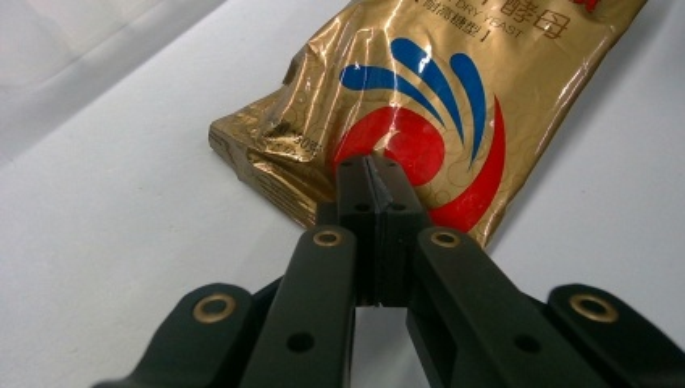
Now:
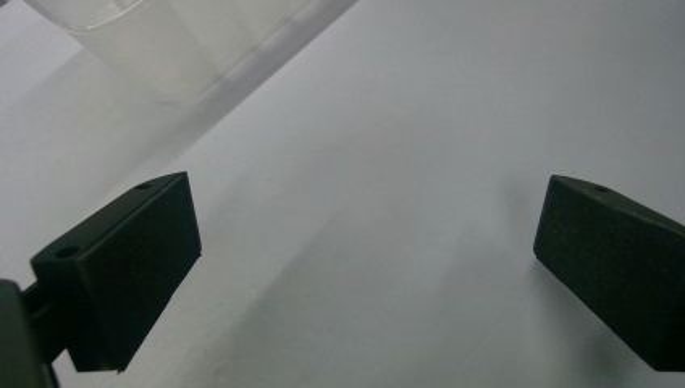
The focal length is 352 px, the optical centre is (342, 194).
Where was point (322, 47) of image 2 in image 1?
[209, 33]
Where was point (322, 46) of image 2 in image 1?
[209, 31]
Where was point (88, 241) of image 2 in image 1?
on the gripper
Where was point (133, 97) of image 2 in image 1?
out of view
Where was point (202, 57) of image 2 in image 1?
[46, 31]
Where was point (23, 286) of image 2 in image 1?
out of view
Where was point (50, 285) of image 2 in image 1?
on the gripper
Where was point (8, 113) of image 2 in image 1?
out of view
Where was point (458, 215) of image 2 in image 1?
hidden
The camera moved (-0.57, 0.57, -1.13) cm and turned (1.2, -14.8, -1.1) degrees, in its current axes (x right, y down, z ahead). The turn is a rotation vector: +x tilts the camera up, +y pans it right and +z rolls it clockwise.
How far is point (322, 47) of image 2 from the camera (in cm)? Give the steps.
In image 1: (209, 33)
Lens distortion: small
With the camera's turn undone = (209, 33) rotated by (-1.2, 14.8, 1.1) degrees = (309, 49)
Disparity in x = 309 − 322 = -13 px
Pixels from centre = 309 − 342 = -33 px
Depth = (focal length × move right − pixels from centre × move ahead) ÷ disparity = (352 × (-0.57) − (-33) × (-1.13)) ÷ (-13) = (-200.64 − 37.29) ÷ (-13) = -237.93 ÷ (-13) = 18.3 cm
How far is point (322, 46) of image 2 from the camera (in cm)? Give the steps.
In image 1: (209, 31)
Lens distortion: small
With the camera's turn undone = (209, 31) rotated by (-1.2, 14.8, 1.1) degrees = (309, 48)
Disparity in x = 309 − 322 = -13 px
Pixels from centre = 309 − 342 = -33 px
Depth = (focal length × move right − pixels from centre × move ahead) ÷ disparity = (352 × (-0.57) − (-33) × (-1.13)) ÷ (-13) = (-200.64 − 37.29) ÷ (-13) = -237.93 ÷ (-13) = 18.3 cm
